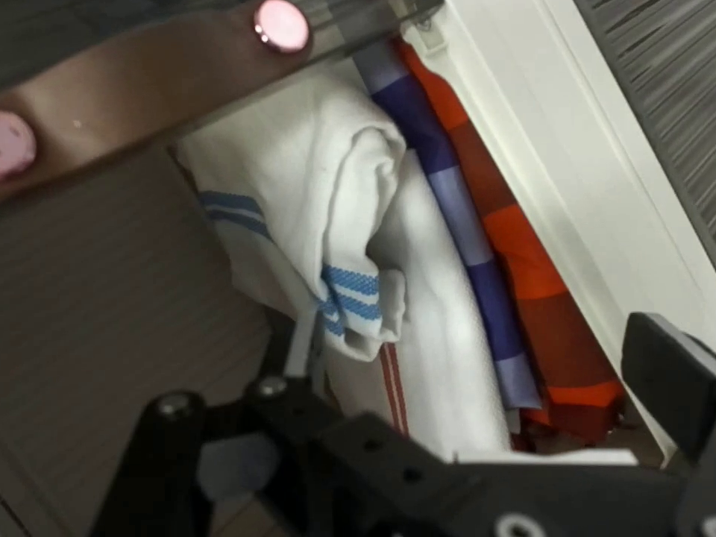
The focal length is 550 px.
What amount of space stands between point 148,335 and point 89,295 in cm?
4.8

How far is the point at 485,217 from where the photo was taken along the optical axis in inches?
8.92

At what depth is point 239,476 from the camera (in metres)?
0.112

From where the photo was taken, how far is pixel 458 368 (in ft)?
0.750

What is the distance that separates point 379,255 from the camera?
24.7 centimetres

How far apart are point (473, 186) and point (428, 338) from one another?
68 mm

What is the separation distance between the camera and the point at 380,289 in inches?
9.55

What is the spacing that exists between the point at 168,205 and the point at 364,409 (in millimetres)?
219

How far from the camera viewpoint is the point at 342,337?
0.244 metres

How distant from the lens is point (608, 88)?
0.207 meters

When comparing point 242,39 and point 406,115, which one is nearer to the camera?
point 242,39

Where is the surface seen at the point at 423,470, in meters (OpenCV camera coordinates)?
(0.010, 0.031, 0.084)

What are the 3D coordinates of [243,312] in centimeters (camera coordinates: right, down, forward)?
(-8.9, 3.4, 42.6)

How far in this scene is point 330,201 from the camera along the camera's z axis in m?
0.203

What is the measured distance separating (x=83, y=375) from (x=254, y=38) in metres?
0.308

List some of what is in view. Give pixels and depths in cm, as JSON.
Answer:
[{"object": "orange-red cloth", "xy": [532, 277], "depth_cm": 21.9}, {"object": "blue checked cloth", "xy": [468, 238], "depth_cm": 22.5}]

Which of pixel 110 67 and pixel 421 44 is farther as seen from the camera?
pixel 421 44

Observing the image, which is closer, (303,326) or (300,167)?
(303,326)
